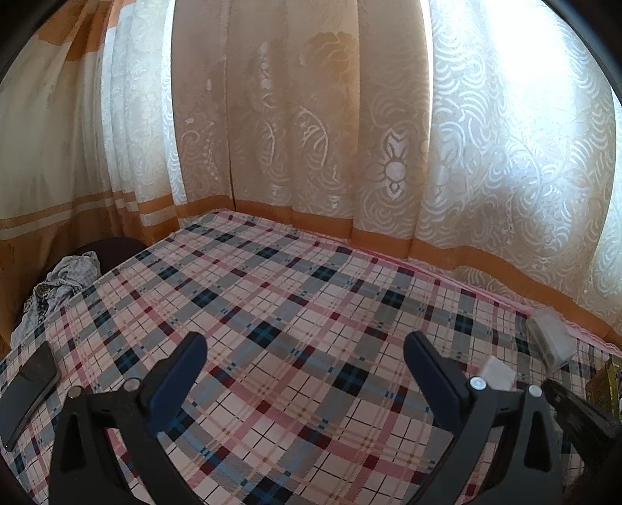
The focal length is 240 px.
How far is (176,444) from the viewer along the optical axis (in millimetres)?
111

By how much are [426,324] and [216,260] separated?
0.261m

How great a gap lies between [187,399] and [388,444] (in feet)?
0.484

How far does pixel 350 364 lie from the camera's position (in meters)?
0.178

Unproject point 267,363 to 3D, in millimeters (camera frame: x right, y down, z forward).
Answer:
(-30, 78, 179)

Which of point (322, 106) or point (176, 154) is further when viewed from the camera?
point (176, 154)

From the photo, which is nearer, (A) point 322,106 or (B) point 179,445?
(B) point 179,445

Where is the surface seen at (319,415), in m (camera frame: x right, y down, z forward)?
(0.011, 0.104, 0.142)

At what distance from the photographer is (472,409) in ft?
0.161

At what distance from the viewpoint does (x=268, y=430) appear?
131 millimetres

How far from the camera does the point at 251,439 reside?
12.5cm

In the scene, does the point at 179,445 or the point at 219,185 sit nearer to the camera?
the point at 179,445

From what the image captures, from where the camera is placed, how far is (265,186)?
36.7 cm

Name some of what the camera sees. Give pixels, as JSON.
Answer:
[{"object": "dark phone", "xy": [29, 389]}, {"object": "grey cloth", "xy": [62, 282]}]

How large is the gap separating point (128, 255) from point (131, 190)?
195 mm

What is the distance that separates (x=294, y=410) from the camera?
0.146m

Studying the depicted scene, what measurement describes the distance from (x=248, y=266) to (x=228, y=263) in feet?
0.093

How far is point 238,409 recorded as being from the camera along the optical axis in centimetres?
14.3
